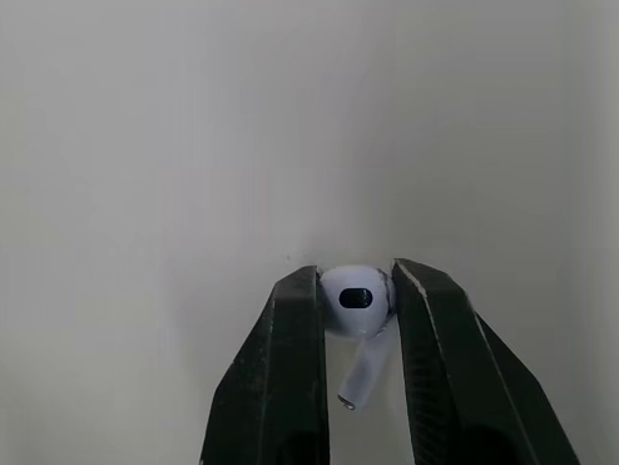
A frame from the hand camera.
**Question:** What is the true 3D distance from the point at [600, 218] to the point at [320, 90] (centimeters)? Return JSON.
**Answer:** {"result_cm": 6.4}

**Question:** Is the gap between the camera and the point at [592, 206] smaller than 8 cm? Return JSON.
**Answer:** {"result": false}

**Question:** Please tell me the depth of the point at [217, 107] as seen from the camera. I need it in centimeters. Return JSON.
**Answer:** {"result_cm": 9.7}

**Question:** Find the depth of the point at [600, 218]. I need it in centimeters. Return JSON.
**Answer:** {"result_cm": 10.0}

